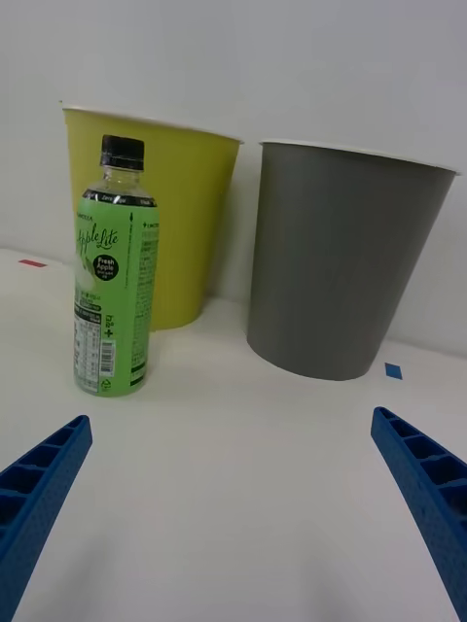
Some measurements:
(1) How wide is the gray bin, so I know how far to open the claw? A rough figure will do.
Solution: 163 mm
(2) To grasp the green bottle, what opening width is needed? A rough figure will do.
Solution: 59 mm
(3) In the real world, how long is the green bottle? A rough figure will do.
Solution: 201 mm
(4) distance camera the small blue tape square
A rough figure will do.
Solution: 461 mm
